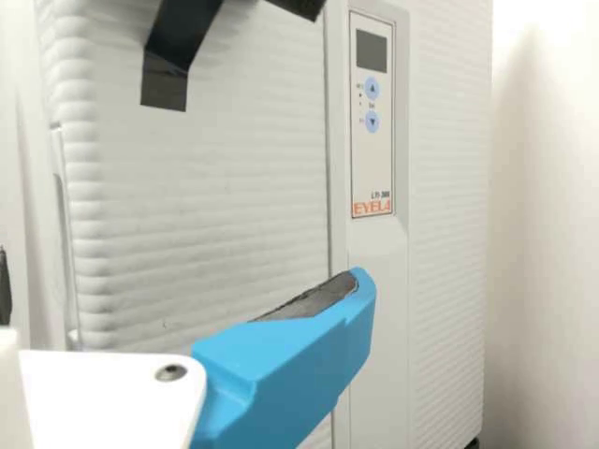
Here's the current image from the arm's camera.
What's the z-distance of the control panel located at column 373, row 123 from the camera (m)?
0.200 m
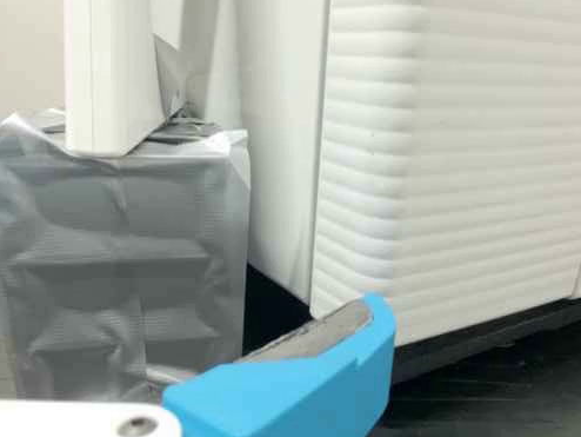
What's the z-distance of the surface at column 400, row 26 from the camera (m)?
0.140 m
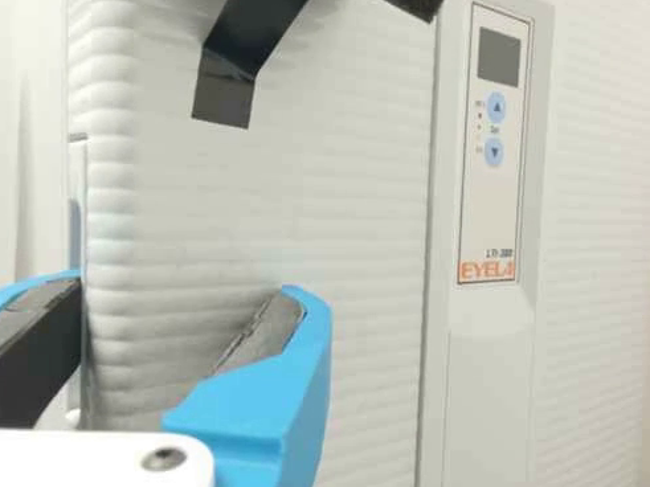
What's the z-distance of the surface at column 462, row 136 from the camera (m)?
0.194 m
